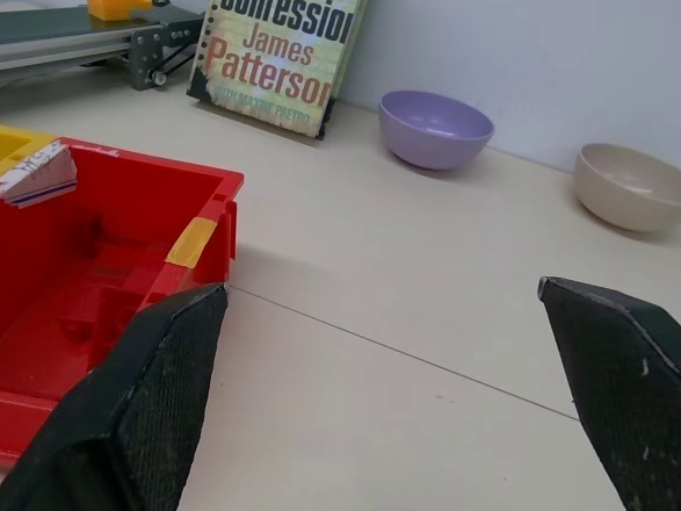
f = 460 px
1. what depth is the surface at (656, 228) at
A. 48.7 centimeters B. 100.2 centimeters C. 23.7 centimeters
A. 48.7 centimeters
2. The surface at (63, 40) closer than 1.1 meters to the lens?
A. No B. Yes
B. Yes
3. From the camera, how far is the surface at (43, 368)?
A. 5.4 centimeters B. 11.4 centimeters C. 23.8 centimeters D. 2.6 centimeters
C. 23.8 centimeters
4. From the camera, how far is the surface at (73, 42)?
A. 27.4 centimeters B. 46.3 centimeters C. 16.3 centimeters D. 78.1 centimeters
B. 46.3 centimeters
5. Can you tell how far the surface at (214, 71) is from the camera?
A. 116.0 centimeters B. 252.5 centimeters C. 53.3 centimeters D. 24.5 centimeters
C. 53.3 centimeters
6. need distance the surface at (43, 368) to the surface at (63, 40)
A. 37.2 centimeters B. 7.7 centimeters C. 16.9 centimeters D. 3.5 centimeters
A. 37.2 centimeters
